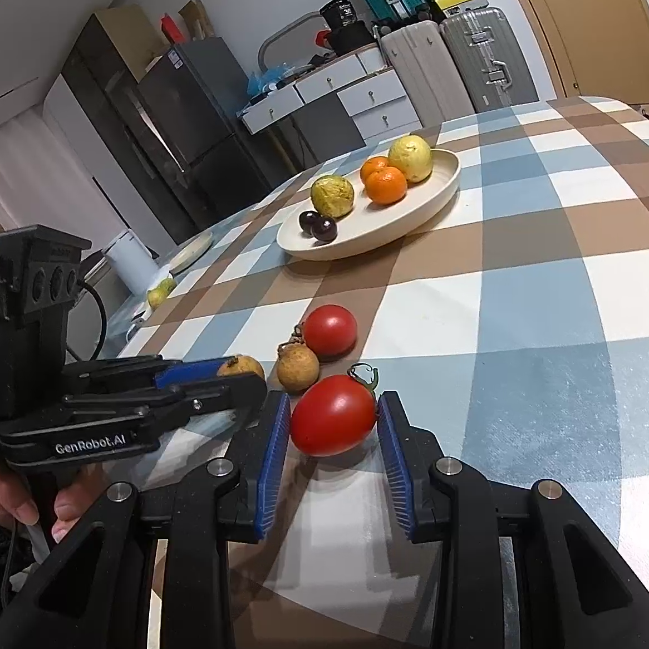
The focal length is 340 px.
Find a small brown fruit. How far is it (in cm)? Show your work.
Location: (237, 365)
Edges: (221, 364), (262, 367)
Span in pixels = sqrt((262 - 221)^2 + (367 - 364)^2) = 41 px
Actual span ≈ 2.4 cm
Distance = focal length * actual span / span in pixels = 340 * 2.4 / 41 = 19.9 cm
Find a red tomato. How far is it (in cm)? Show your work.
Location: (333, 417)
Edges: (306, 391), (357, 443)
Span in pixels = sqrt((357 - 306)^2 + (443 - 391)^2) = 73 px
Actual span ≈ 2.7 cm
Distance = focal length * actual span / span in pixels = 340 * 2.7 / 73 = 12.6 cm
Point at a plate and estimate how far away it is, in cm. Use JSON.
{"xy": [358, 236], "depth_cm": 24.3}
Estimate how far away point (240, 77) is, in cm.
190.8
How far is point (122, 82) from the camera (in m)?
1.78
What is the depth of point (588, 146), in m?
0.24
